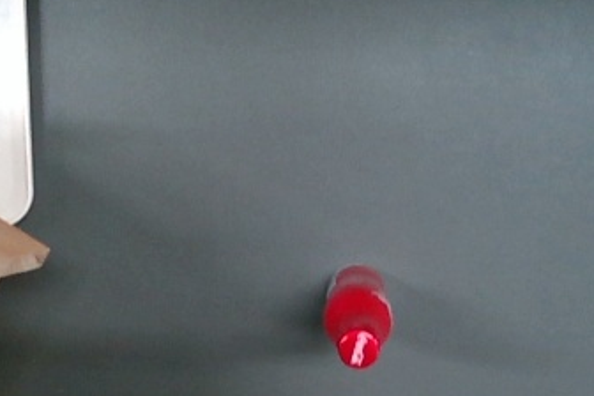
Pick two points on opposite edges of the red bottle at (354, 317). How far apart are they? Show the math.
Physical size ≈ 4.8 cm
Opposite edges: (324, 317), (391, 317)
Size in pixels = 391 − 324 = 67 px
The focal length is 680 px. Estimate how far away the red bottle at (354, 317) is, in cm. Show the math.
Depth = focal length × physical size ÷ size in pixels = 680 × 4.8 ÷ 67 = 48.7 cm
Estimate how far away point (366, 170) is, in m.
0.60
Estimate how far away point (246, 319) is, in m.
0.64
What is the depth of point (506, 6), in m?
0.57
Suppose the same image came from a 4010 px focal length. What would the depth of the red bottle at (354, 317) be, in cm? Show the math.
Depth = focal length × physical size ÷ size in pixels = 4010 × 4.8 ÷ 67 = 287.3 cm
